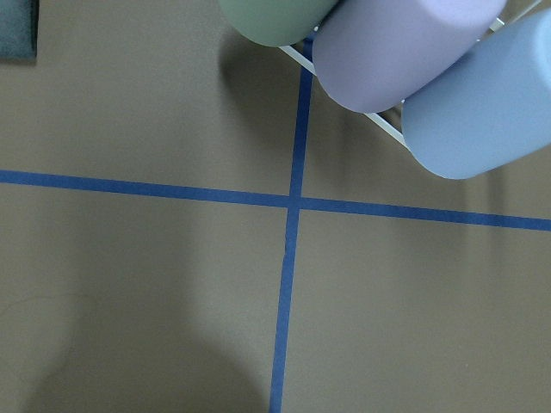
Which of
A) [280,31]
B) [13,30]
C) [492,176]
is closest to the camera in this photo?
[280,31]

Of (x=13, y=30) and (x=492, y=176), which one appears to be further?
(x=492, y=176)

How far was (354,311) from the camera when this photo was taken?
33.8 cm

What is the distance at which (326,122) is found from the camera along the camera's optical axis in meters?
0.333

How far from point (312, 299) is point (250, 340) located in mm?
62

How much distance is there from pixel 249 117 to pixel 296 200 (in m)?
0.079

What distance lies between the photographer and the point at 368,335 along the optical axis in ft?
1.111

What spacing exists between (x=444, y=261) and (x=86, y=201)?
30.2 centimetres

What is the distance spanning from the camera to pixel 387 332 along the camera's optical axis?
13.38 inches

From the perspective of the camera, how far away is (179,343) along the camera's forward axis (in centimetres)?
32.7

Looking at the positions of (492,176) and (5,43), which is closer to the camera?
(5,43)

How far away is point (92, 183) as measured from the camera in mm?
320

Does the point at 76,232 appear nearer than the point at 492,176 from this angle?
Yes

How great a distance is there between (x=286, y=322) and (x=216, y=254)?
8.2cm

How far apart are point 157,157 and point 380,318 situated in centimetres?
23.0

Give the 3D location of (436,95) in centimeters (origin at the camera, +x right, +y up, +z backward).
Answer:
(9.6, 6.6, -23.8)

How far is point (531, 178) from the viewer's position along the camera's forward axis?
1.140ft

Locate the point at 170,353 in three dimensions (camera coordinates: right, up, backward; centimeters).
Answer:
(-8.7, -12.2, -32.6)

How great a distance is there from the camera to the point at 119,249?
0.322 metres

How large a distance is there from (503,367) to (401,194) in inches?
7.01

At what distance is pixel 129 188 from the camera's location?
0.322m

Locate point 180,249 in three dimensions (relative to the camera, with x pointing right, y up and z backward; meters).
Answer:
(-0.079, -0.036, -0.326)

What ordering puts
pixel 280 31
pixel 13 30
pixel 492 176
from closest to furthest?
pixel 280 31 < pixel 13 30 < pixel 492 176
